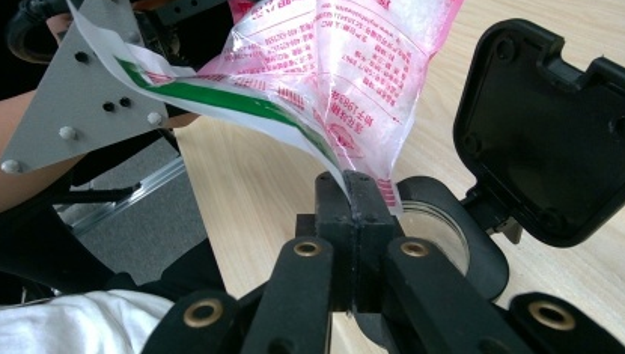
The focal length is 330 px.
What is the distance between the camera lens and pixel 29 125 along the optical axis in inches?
5.22

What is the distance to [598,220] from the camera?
10.8 centimetres

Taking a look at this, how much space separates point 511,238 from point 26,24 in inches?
10.61

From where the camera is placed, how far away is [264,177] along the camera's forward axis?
13.14 inches

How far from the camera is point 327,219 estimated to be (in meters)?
0.083

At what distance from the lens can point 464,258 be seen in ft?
0.507

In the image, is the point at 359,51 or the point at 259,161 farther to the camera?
the point at 259,161

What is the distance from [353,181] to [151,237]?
1301 mm

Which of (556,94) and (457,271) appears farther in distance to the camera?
(556,94)

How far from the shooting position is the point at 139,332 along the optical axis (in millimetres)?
272

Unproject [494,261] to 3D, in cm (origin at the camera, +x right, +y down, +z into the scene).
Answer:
(8.1, 3.7, 14.4)

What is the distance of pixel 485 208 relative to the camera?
0.526 feet

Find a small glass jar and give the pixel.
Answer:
[439, 222]

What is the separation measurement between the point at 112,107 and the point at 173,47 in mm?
68

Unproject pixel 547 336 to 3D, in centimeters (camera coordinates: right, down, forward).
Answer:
(3.7, 2.5, 5.1)

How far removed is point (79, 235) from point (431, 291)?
1.650 meters

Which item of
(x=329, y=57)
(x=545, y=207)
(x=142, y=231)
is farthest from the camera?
(x=142, y=231)

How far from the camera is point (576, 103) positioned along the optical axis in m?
0.103
